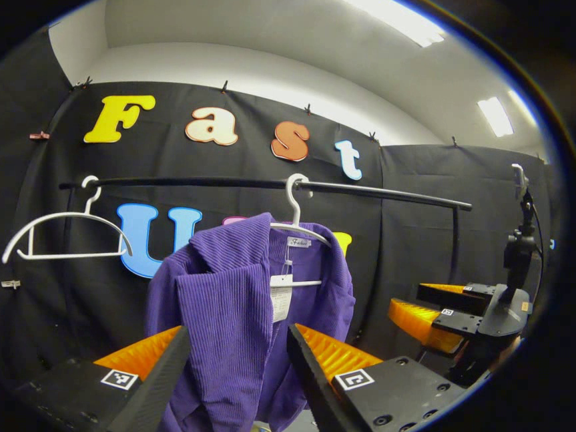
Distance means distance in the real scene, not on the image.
How far is point (120, 306) away from point (257, 288)? Round it. Use a full sentence.

The distance from point (120, 306) to point (257, 288) is 67 cm.

Locate the black rail and estimate the distance from the camera (centimeters).

(380, 191), 33 cm

Estimate the distance from the camera to the paper tag at pixel (281, 298). Round it. Use a full sentence.

The z-distance from the camera to the paper tag at pixel (281, 298) is 30 cm.

does point (129, 230) sit further than 40 cm away from the lens

Yes.

